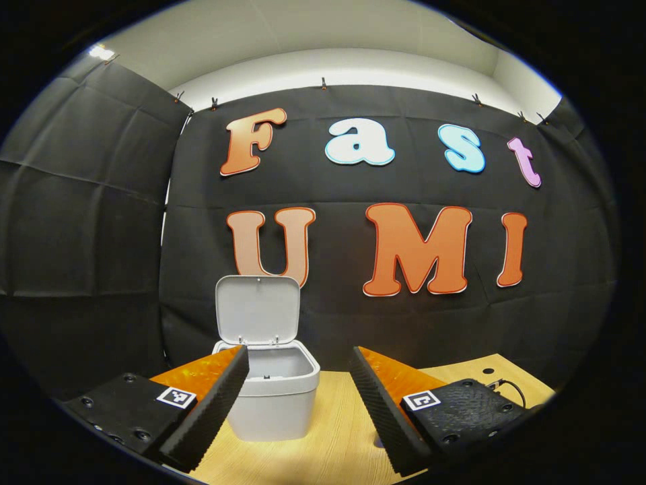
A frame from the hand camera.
I need to know: is the bin at pixel [272, 391] nearer the camera than the point at [418, 277] is? (Y/N)
Answer:
Y
I need to know: is the point at [217, 179] nearer the camera than the point at [421, 246] is? (Y/N)
Answer:
N
I need to know: is the point at [480, 199] nearer the camera than the point at [278, 99] is? (Y/N)
Answer:
Y
Can you tell how far the point at [476, 210] is from the camera? Answer in centimetres. Reply in plain English.
Answer:
Along the camera's viewing axis, the point at [476, 210] is 63.3 cm out.
How long would a straight line from the point at [421, 246] to the point at [251, 242] be? Answer in centimetres. Reply in plain English.
Answer:
Measured point to point, the point at [421, 246] and the point at [251, 242] are 57.8 cm apart.
Depth to the point at [251, 242], please. Answer in centimetres. Reply in plain English.
Answer:
The depth of the point at [251, 242] is 73.4 cm.
